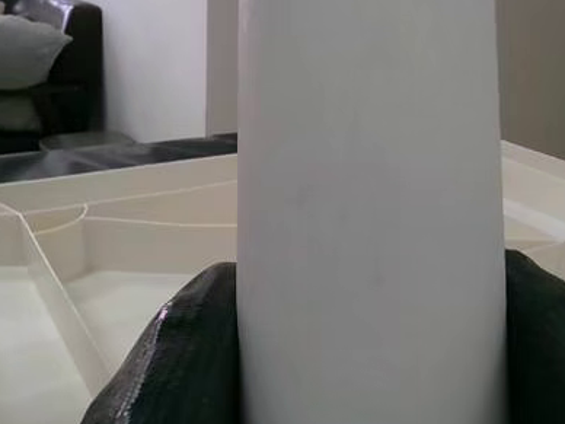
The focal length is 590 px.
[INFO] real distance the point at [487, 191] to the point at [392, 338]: 23 mm.
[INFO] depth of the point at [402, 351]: 67 mm.
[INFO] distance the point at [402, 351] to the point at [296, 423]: 15 mm.
